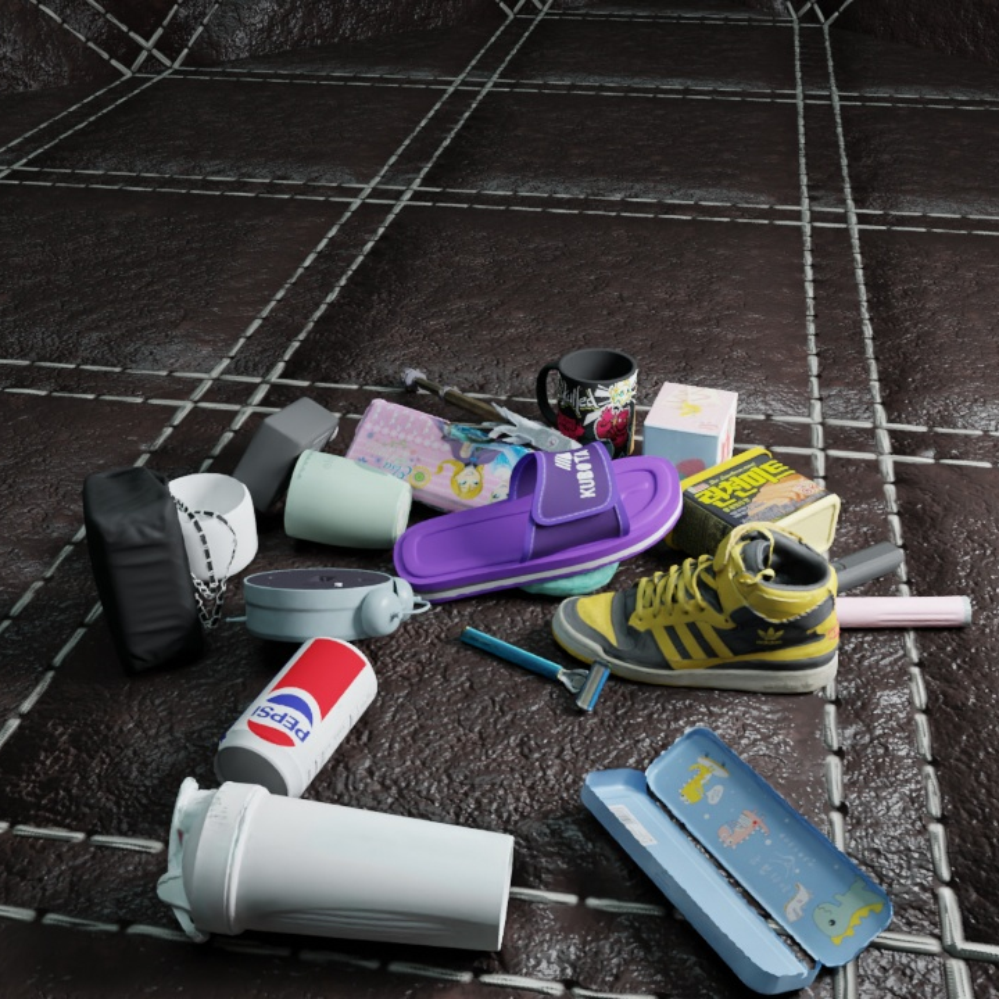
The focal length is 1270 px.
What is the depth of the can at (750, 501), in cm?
118.5
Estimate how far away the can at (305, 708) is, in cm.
95.3
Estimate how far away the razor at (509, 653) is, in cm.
105.3
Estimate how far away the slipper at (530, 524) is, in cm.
112.6
